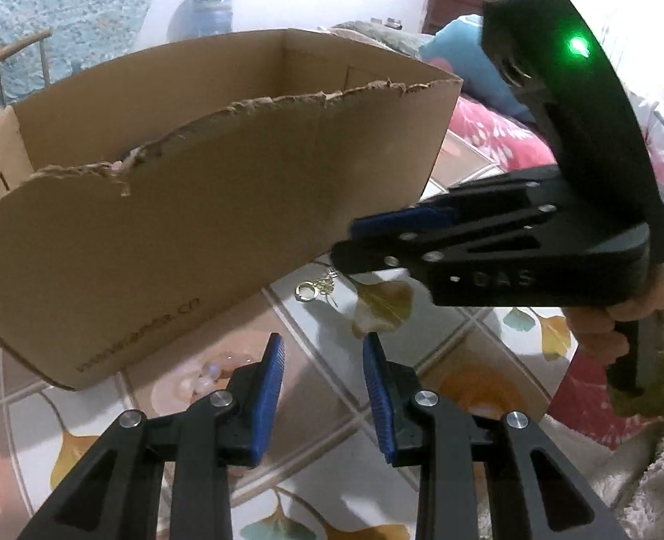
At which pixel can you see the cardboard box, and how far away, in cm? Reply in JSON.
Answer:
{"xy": [203, 229], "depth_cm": 11.5}

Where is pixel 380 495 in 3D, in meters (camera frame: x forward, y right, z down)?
(0.113, 0.023, 0.104)

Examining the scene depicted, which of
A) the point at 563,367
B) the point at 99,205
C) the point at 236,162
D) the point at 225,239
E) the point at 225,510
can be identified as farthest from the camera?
the point at 563,367

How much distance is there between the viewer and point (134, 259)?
0.098 metres

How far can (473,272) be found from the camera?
0.090 meters

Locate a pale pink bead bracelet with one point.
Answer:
(215, 373)

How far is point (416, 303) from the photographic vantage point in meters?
0.189

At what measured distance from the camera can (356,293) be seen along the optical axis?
0.188 meters

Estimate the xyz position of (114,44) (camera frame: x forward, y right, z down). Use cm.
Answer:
(99.9, -117.7, -122.8)

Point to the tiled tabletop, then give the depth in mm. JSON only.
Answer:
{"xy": [447, 333], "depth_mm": 177}

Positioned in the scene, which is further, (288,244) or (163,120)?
(163,120)

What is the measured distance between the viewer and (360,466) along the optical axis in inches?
4.79

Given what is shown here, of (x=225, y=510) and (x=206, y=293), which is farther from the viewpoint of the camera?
(x=206, y=293)

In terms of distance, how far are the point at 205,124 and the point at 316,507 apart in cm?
15.7

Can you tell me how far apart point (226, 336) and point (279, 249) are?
0.184 feet

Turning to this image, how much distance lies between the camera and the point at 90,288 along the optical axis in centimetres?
8.9

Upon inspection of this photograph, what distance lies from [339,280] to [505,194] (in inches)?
4.40

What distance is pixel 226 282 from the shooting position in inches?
5.92

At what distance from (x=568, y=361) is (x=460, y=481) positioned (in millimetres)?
192

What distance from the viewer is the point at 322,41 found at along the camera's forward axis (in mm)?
244
